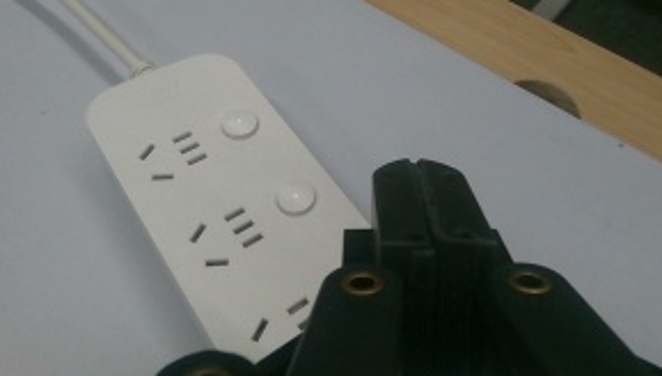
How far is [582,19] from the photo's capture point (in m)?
1.388

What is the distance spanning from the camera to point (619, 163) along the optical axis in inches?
9.81

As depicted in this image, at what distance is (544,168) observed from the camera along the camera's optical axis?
0.799 ft

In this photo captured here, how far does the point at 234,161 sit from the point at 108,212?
6.2 cm

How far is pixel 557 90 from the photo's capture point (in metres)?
0.300

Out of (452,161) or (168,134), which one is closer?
(168,134)

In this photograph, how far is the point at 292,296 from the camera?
0.168 meters

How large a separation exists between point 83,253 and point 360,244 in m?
0.155

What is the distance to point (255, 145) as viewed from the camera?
0.656 ft

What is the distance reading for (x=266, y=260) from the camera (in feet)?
0.573

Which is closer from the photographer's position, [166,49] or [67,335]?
[67,335]

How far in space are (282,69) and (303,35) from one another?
0.098 ft

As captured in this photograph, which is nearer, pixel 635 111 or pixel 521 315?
pixel 521 315

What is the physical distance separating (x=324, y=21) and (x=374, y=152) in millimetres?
95

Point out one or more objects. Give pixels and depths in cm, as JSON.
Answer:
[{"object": "power strip", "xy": [207, 179], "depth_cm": 19.0}]

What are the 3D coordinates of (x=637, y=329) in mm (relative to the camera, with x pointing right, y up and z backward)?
(129, -59, -203)

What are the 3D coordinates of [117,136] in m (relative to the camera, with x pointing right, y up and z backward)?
(-0.082, 0.020, -0.197)

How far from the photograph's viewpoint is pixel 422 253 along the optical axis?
0.250 feet
